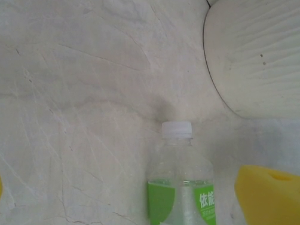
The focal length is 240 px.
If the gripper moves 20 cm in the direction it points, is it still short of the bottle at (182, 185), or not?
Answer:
no
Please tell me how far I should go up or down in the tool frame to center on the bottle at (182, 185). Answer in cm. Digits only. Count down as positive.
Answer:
10.5
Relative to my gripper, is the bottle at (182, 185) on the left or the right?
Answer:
right
